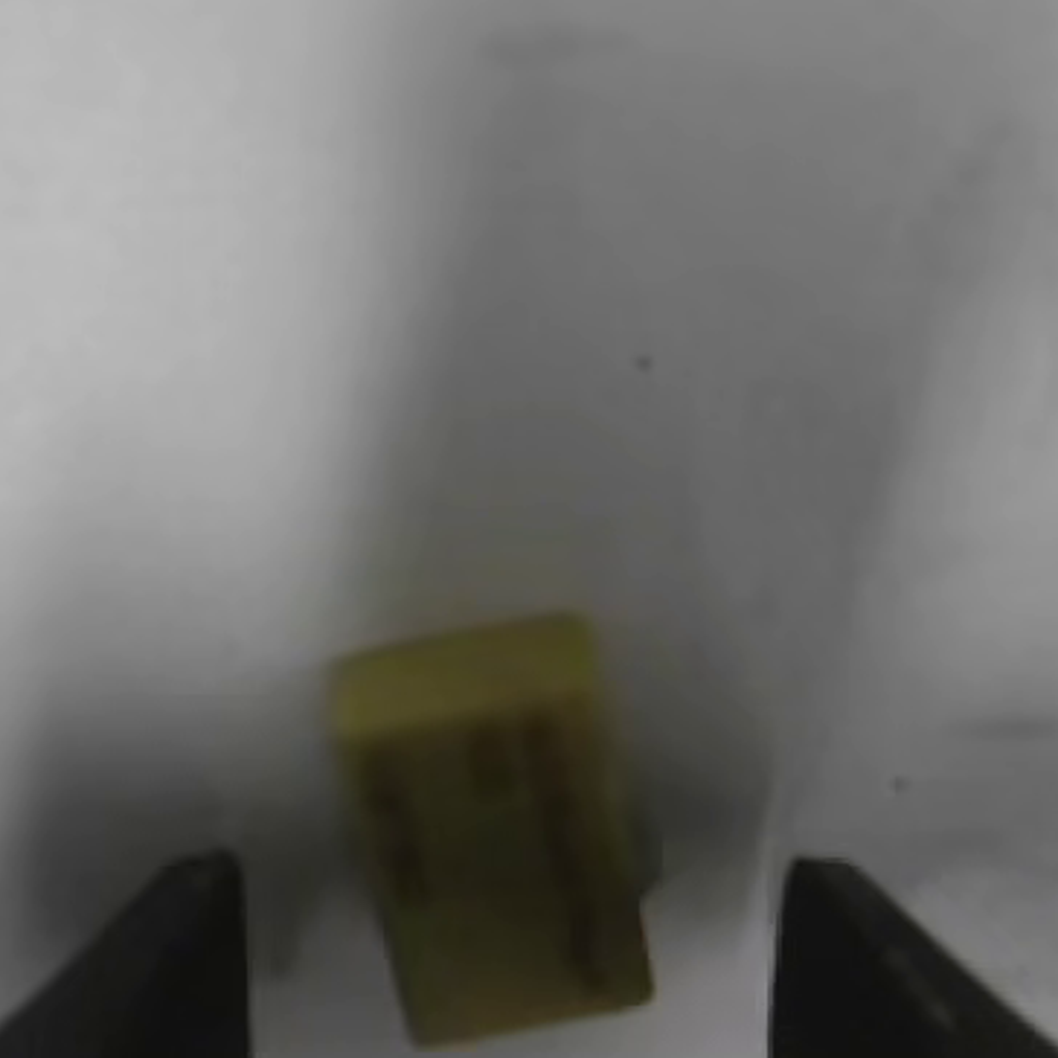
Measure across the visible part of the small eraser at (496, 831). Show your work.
Actual size ≈ 3.5 cm
Edge pixels: (453, 630), (539, 1028)
Size in the image = sqrt((539 - 453)^2 + (1028 - 630)^2) = 407 px
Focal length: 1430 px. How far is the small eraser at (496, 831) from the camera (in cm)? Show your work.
Depth = focal length * actual size / size in the image = 1430 * 3.5 / 407 = 12.3 cm
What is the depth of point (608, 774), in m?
0.115
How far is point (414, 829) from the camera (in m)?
0.113
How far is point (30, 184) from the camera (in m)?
0.101
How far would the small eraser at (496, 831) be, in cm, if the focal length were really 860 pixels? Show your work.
Depth = focal length * actual size / size in the image = 860 * 3.5 / 407 = 7.4 cm
